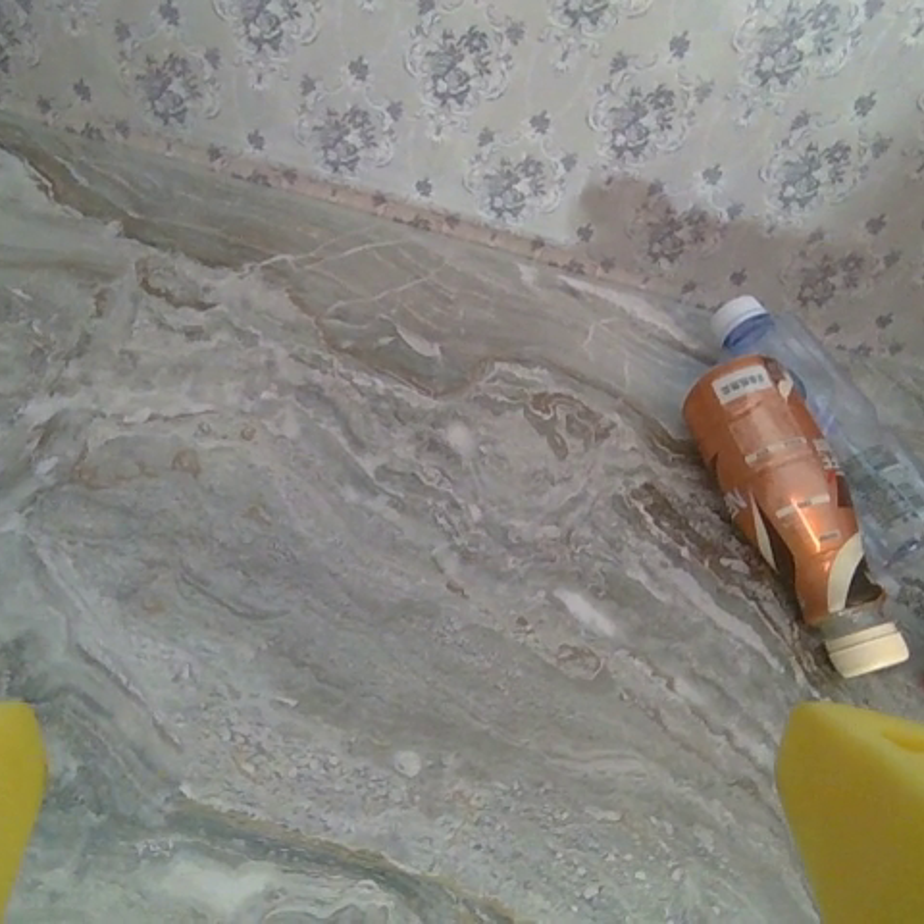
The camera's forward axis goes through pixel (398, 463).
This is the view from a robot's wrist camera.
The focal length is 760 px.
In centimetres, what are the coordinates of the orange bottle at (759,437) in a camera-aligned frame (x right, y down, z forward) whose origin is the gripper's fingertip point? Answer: [18.1, -4.8, 28.6]
